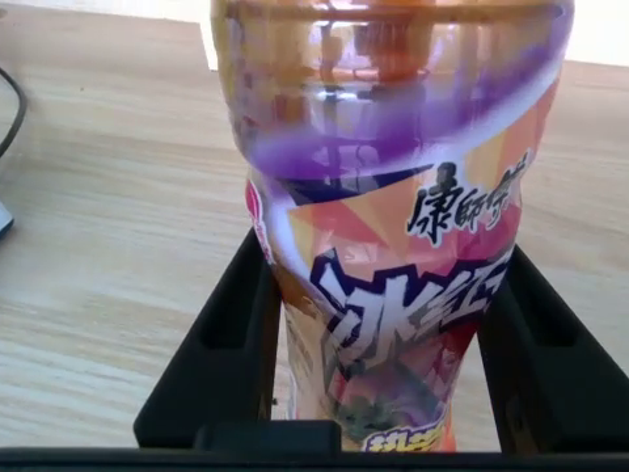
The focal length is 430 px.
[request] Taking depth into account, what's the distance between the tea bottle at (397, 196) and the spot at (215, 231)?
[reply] About 22.8 centimetres apart.
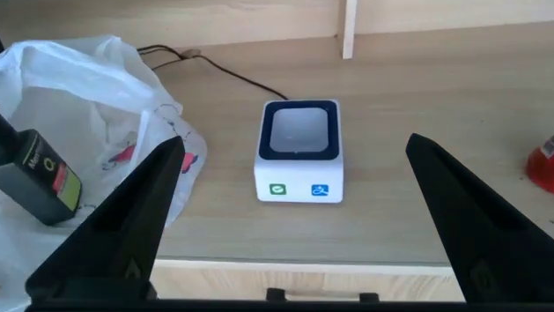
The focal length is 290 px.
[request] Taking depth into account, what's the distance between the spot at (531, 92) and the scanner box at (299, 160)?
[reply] About 39.3 centimetres apart.
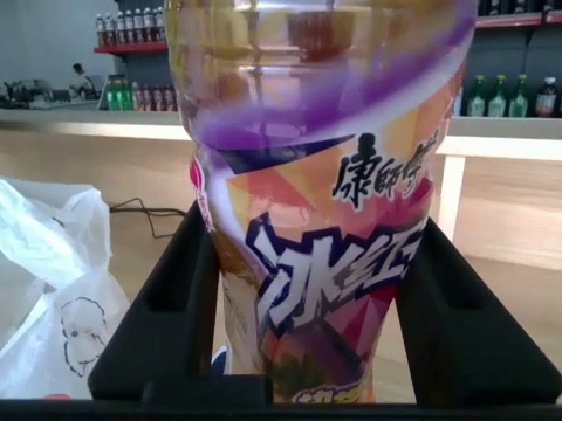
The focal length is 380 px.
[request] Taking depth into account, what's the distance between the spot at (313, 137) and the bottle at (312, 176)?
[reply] About 0.7 centimetres apart.
